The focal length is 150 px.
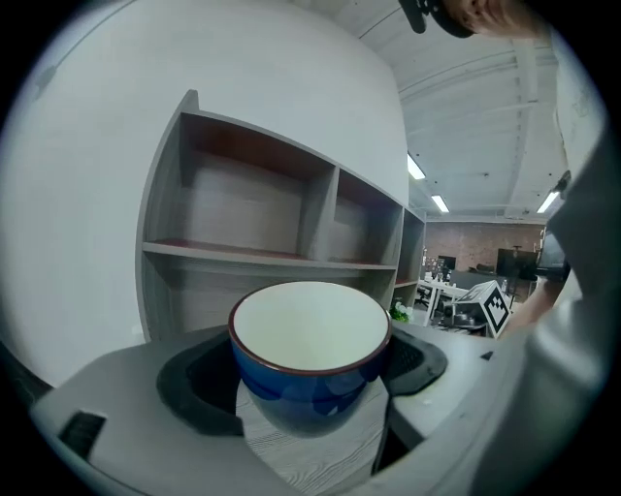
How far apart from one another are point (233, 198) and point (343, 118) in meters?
0.514

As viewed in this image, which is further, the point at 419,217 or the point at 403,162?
the point at 403,162

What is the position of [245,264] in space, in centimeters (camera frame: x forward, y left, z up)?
(32.8, 15.3, -3.8)

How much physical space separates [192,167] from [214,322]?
0.369 meters

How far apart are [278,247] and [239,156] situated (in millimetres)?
239

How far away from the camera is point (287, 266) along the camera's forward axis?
0.381 metres

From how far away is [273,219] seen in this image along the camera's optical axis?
35.9 cm

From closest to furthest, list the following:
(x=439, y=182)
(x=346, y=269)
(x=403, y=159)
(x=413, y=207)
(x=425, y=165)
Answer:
(x=346, y=269)
(x=403, y=159)
(x=425, y=165)
(x=439, y=182)
(x=413, y=207)

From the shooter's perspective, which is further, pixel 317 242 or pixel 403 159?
pixel 403 159

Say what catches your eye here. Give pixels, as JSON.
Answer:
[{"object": "cup", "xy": [310, 357]}]

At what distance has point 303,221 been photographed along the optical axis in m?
0.378

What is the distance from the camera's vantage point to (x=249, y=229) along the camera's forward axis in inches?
13.07

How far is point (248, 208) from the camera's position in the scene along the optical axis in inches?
12.84

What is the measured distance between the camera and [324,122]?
16.13 inches

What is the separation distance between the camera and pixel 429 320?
6.979ft

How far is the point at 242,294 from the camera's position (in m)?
0.336

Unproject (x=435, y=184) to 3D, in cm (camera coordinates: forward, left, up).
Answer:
(274.2, -301.9, 157.2)

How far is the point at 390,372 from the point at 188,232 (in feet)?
1.263
